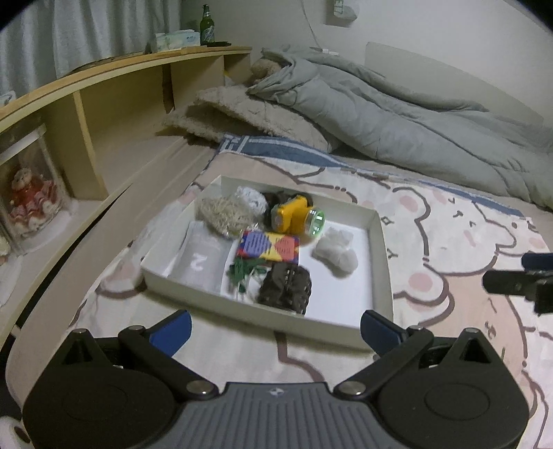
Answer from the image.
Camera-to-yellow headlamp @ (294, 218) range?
41.8 cm
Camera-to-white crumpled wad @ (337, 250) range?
38.1 cm
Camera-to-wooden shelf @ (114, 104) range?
62.3 cm
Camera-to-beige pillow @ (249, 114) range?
62.0 cm
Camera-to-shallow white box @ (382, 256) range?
37.5 cm
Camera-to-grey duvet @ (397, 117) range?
71.1 cm
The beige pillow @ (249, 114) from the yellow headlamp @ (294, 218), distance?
38.7 cm
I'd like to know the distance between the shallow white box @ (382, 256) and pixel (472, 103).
109.6 cm
